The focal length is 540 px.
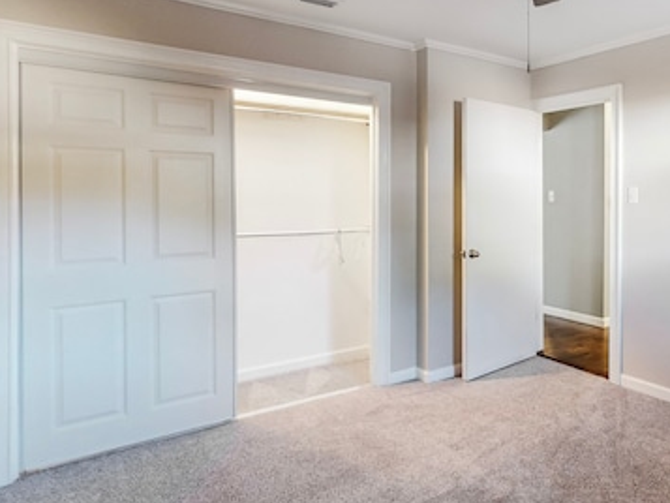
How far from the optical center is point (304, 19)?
10.7 ft

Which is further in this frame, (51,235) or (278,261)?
(278,261)

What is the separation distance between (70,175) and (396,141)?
1930mm

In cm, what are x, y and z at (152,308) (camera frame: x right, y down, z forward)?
(-94, 29, 315)

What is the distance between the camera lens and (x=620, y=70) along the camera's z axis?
132 inches

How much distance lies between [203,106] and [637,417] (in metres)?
3.11

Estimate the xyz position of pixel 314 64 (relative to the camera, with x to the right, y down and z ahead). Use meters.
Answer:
(-0.12, -1.18, 3.36)

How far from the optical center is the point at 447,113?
3.76 metres

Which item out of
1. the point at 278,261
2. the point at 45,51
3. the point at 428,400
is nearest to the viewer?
the point at 45,51

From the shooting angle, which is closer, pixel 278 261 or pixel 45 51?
pixel 45 51

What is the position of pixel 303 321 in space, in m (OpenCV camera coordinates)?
(-0.21, 0.53, 4.36)

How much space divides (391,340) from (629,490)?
180cm

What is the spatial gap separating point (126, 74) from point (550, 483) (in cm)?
290

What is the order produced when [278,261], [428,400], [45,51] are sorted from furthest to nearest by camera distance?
1. [278,261]
2. [428,400]
3. [45,51]

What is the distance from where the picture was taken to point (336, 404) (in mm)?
3573

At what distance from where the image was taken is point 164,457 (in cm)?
303

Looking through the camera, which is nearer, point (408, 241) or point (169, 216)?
point (169, 216)

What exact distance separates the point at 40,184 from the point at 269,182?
1.60 m

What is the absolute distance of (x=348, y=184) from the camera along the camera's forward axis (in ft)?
14.4

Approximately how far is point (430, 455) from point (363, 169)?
2379 mm

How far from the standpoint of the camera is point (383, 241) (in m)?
3.69

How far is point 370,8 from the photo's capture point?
303cm

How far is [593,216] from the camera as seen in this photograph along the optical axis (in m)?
5.14
